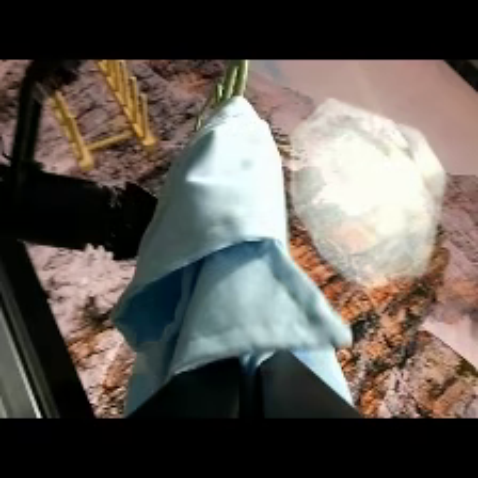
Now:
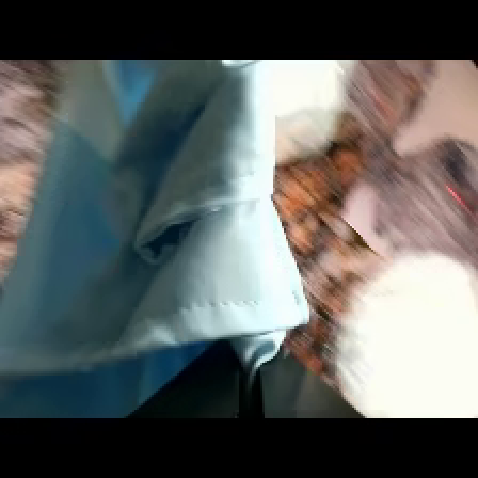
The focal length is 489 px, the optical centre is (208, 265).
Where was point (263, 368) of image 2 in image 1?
on the gripper
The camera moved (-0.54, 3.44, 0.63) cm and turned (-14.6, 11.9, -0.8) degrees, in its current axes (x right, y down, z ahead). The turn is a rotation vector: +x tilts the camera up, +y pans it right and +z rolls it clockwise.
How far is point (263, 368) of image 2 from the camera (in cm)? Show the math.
Match in image 1: it moves with the camera, so can't triangulate
Depth ~ 13.3 cm
